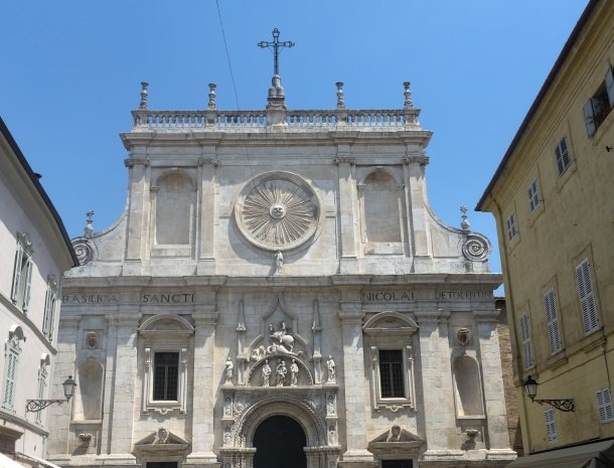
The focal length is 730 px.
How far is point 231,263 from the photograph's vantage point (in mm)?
26766

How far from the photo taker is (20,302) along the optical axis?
15922 millimetres

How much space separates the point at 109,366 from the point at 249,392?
4.92 m

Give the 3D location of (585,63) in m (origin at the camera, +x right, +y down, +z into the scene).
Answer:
(5.18, -3.17, 13.62)

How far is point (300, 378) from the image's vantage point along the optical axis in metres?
25.2

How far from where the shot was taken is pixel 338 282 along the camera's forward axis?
2589 cm

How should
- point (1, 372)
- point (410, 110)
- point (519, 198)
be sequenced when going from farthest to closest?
point (410, 110), point (519, 198), point (1, 372)

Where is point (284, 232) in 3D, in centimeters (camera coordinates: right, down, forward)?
(-85, -4, 2741)

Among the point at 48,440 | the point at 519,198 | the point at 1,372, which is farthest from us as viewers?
the point at 48,440

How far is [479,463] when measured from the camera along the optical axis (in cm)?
2438

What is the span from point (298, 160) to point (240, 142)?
235 centimetres

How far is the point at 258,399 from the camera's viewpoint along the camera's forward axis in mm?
24766

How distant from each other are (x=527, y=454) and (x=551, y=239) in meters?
5.26

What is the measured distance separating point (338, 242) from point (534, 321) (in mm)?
10942

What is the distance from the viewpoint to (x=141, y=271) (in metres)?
26.3

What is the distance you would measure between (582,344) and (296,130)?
16872 millimetres

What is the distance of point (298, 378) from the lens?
2522 centimetres

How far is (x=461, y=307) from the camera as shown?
2622 centimetres

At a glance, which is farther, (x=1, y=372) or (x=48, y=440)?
(x=48, y=440)

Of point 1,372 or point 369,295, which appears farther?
point 369,295

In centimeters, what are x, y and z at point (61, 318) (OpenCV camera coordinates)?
(-859, 296, 2564)

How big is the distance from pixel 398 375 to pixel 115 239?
11.4m
